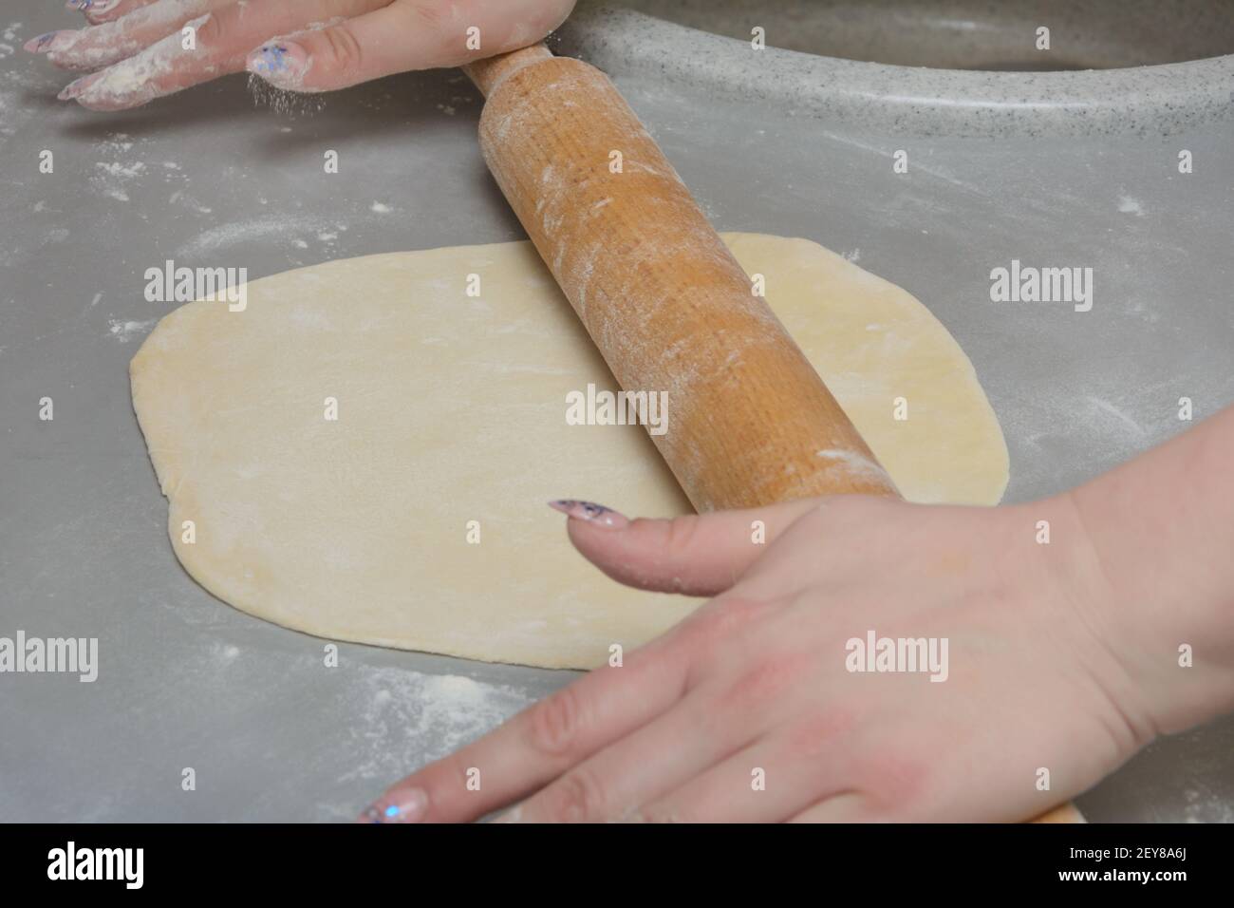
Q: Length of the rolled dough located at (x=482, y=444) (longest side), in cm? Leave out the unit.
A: 22.7
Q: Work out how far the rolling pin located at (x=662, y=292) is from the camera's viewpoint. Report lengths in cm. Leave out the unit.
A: 56.2
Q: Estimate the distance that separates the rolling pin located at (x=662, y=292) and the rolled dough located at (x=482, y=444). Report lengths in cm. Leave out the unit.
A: 6.4
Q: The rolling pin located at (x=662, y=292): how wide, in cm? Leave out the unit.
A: 4.3
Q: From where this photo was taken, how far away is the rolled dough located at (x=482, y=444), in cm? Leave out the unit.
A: 57.3
